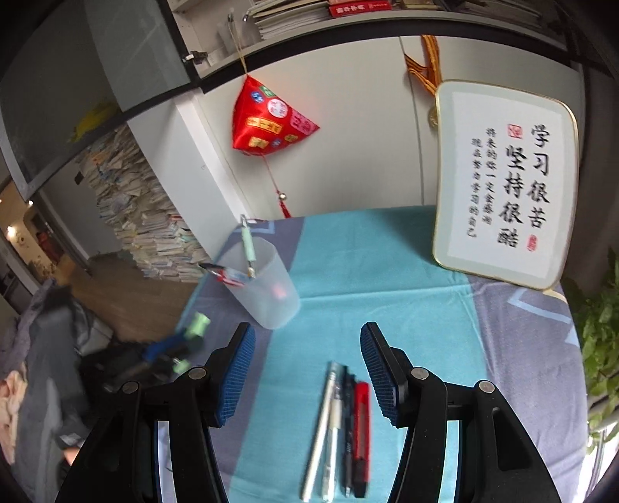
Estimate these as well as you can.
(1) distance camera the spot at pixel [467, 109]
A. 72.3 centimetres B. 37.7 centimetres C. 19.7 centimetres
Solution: C. 19.7 centimetres
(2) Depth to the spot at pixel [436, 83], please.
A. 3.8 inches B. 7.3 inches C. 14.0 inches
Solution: C. 14.0 inches
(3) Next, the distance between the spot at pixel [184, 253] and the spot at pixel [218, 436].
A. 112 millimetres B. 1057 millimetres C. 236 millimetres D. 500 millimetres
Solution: B. 1057 millimetres
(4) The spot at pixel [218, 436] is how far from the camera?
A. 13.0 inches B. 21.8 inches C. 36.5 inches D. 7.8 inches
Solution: D. 7.8 inches
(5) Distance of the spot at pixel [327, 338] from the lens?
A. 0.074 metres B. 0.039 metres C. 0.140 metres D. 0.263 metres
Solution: D. 0.263 metres
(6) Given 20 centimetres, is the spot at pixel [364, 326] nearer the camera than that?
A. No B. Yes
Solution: B. Yes
